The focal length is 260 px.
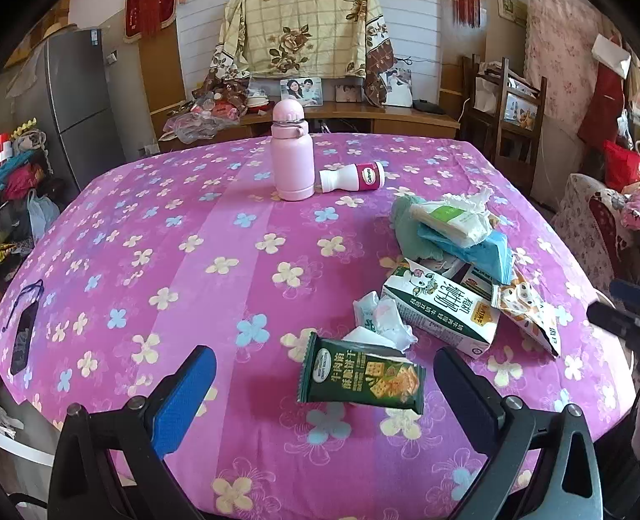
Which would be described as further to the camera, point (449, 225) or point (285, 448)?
point (449, 225)

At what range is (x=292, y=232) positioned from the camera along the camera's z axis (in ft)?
1.190

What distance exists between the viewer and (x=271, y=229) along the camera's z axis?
37.0 centimetres

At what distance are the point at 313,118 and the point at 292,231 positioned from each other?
1.283 meters

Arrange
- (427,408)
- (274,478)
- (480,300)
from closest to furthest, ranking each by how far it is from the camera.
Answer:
(274,478)
(427,408)
(480,300)

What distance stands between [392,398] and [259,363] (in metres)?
0.127

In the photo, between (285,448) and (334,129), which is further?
(334,129)

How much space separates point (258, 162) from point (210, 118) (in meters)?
0.983

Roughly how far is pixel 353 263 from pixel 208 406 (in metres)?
0.227

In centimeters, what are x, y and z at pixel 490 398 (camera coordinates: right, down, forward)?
(5.6, 4.4, 6.1)

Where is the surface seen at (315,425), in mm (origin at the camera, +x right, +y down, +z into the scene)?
(-4, 134, 176)

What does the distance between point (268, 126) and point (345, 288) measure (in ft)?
4.644

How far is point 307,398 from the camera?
0.160 metres

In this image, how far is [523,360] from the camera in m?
0.193

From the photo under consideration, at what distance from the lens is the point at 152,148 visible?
1.596m

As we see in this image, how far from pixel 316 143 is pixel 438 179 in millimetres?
351

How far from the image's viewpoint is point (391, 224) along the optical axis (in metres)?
0.368

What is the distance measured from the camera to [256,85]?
129.9 cm

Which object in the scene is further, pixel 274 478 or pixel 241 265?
pixel 241 265

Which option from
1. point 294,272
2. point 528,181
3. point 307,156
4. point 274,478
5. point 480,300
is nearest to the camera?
point 274,478

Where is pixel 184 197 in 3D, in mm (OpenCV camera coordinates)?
(-289, -137, 480)

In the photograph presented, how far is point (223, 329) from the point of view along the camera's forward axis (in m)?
0.249

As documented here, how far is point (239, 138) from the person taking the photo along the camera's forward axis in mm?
1309
